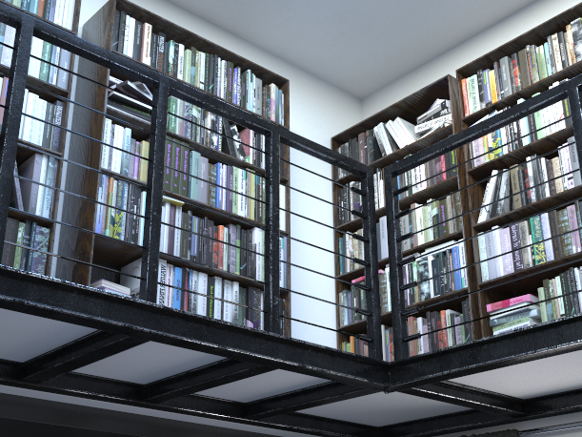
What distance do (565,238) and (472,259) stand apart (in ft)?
1.60

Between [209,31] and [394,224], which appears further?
[209,31]

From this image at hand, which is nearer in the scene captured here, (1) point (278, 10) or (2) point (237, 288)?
(2) point (237, 288)

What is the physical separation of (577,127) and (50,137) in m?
1.96

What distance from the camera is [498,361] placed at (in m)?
2.84

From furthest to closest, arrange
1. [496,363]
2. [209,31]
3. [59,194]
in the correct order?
[209,31] > [59,194] > [496,363]

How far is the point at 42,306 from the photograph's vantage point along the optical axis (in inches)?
90.5

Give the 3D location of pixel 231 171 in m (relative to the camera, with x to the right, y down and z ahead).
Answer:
(-0.27, -0.22, 3.90)

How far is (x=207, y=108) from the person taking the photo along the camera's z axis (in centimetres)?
303

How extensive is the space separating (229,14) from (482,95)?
4.55 feet

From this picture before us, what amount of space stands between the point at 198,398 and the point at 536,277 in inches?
61.9

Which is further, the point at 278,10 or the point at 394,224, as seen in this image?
the point at 278,10

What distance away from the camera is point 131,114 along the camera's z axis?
3631mm

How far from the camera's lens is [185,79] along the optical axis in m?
3.90

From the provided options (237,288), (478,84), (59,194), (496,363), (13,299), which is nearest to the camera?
(13,299)

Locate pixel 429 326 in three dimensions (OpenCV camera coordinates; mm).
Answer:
(652, 512, 4001)

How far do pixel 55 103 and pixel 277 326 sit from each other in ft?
4.34

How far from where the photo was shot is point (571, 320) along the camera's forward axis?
8.82 feet

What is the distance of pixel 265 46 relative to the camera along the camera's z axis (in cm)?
473

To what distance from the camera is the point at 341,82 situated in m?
5.07

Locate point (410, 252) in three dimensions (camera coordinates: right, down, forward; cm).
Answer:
(59, 17, 422)

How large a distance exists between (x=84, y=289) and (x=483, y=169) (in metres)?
2.26

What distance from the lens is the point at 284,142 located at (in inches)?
129
